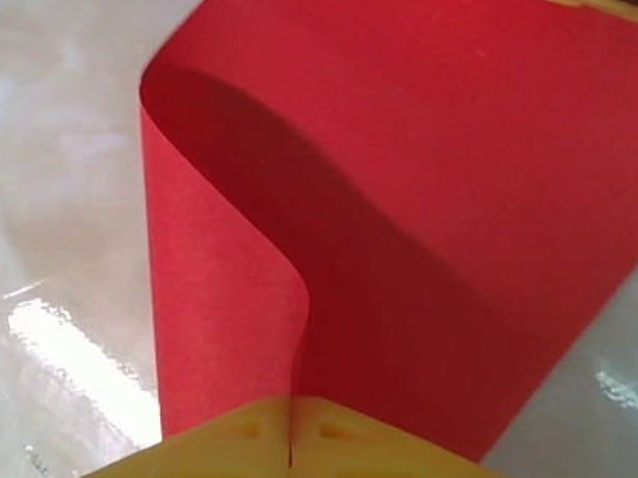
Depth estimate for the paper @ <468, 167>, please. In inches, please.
4.6 inches
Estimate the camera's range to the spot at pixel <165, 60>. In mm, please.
129 millimetres
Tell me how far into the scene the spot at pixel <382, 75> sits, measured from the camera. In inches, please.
4.8 inches
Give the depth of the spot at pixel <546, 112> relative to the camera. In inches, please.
4.5 inches
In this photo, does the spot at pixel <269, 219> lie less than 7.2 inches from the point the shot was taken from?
yes
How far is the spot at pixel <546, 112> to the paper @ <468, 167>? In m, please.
0.017 metres
